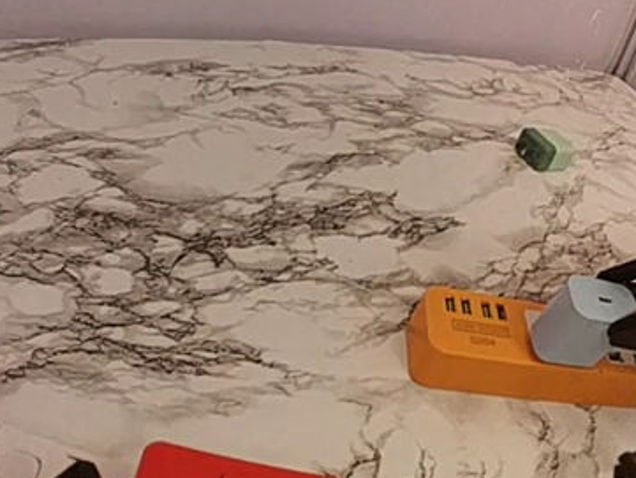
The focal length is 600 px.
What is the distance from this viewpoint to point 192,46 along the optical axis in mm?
581

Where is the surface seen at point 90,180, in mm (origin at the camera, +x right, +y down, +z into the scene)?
(-153, -37, 380)

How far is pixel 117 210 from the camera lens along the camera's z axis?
1.198 feet

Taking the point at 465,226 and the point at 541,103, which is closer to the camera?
the point at 465,226

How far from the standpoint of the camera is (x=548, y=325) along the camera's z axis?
11.40 inches

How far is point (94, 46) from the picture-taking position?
534mm

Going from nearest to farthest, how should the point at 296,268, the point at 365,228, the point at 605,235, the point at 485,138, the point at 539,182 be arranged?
1. the point at 296,268
2. the point at 365,228
3. the point at 605,235
4. the point at 539,182
5. the point at 485,138

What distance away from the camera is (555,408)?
1.034 feet

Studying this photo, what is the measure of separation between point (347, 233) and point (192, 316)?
129mm

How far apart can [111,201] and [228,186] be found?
83mm

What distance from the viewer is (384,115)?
55.0cm

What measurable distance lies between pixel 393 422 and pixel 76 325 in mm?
169

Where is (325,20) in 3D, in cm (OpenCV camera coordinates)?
(0.7, -25.3, 65.9)

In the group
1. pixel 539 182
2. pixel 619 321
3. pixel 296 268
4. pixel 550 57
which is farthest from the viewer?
pixel 550 57

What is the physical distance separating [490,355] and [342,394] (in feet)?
0.26

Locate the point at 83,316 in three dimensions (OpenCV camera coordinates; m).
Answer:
(-0.123, 0.042, 0.296)

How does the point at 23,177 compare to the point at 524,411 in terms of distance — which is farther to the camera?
the point at 23,177

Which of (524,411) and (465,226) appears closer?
(524,411)

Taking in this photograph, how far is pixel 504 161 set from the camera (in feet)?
1.75

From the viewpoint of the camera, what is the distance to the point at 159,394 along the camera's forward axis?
0.27 m

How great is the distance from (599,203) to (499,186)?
0.11 meters

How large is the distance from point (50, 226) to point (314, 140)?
0.23 m

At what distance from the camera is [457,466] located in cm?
27.5
